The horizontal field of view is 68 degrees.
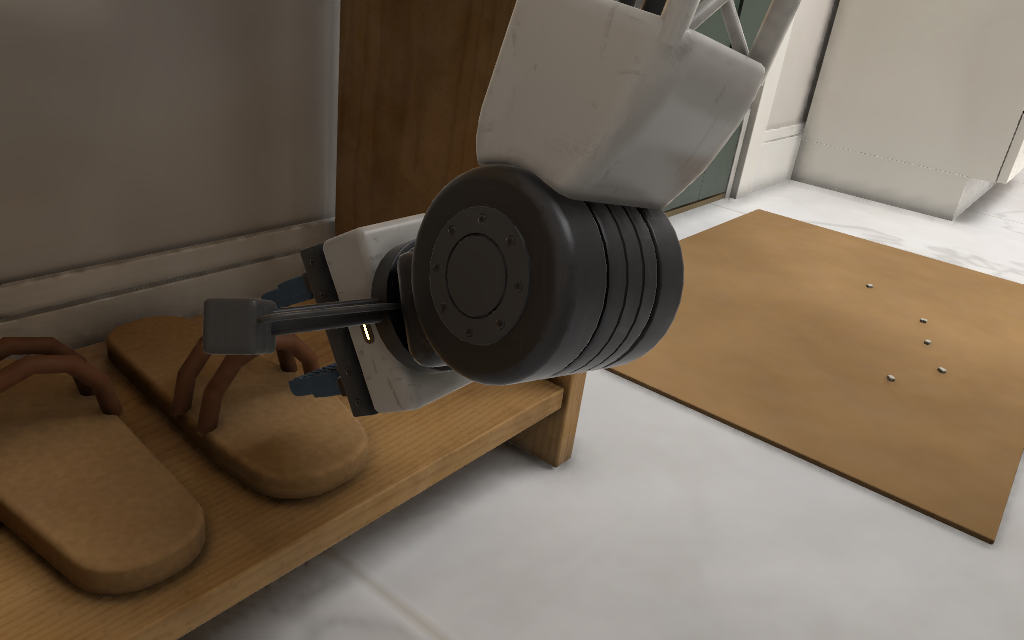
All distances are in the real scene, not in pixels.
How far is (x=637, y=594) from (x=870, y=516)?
250 millimetres

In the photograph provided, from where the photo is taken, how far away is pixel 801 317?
3.406 feet

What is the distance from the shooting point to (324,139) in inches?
29.21

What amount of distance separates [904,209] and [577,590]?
153.3cm

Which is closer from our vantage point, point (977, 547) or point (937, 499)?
point (977, 547)

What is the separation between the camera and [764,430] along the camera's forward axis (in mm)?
752

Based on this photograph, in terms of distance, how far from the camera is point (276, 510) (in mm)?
453

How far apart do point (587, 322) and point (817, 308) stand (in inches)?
34.65

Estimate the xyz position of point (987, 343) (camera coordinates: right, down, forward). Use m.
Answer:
(0.645, 0.032, 1.034)

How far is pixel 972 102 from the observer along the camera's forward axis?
5.260 feet

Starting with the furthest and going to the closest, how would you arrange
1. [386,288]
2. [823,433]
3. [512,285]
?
[823,433] → [386,288] → [512,285]

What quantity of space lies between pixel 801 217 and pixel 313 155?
3.716ft

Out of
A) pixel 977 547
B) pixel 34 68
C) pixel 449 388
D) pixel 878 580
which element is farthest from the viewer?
pixel 977 547

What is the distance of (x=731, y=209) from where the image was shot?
1.545m

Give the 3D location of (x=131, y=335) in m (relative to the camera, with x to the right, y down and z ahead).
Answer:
(-0.291, 0.012, 0.582)

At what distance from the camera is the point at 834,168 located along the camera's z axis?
180.8cm

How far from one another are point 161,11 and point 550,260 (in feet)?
1.512

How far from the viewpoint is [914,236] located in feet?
5.007

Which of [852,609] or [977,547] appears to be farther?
[977,547]

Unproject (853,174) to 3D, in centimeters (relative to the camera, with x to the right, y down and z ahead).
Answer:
(80.0, -34.1, 178.5)

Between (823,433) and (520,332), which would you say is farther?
(823,433)

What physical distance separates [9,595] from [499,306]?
29.0 centimetres

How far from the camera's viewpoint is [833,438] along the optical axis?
29.71 inches
